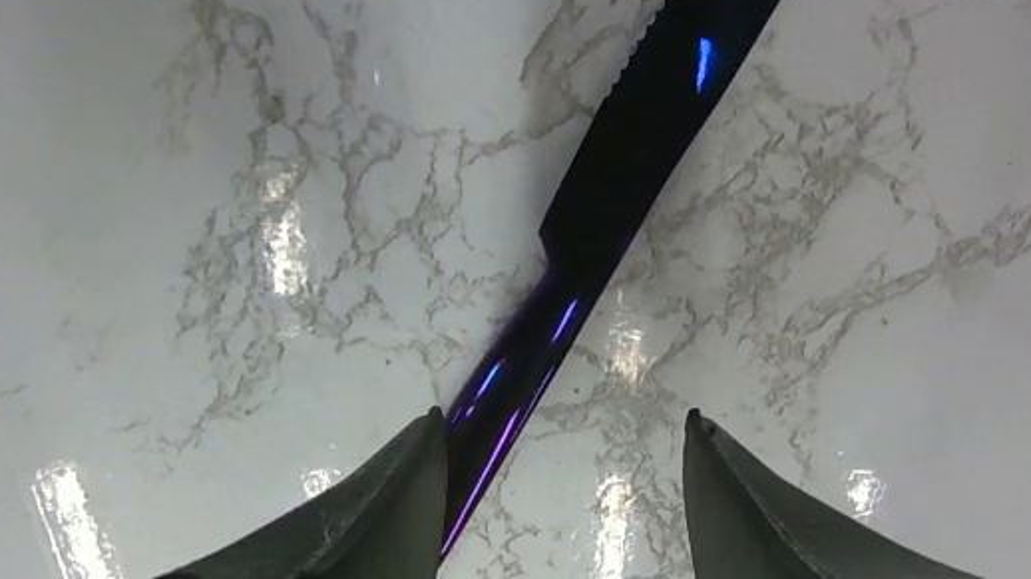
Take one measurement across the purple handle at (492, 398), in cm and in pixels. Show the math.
Physical span ~ 1.7 cm
Edge pixels: (467, 384), (527, 419)
Span in pixels = sqrt((527 - 467)**2 + (419 - 384)**2) = 69 px
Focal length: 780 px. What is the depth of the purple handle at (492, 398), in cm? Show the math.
Distance from the camera = focal length * physical span / span in pixels = 780 * 1.7 / 69 = 19.2 cm
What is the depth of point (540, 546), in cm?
20.7
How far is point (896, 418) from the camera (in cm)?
19.2
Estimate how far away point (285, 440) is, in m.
0.19
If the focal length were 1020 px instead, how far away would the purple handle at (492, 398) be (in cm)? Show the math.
Distance from the camera = focal length * physical span / span in pixels = 1020 * 1.7 / 69 = 25.1 cm
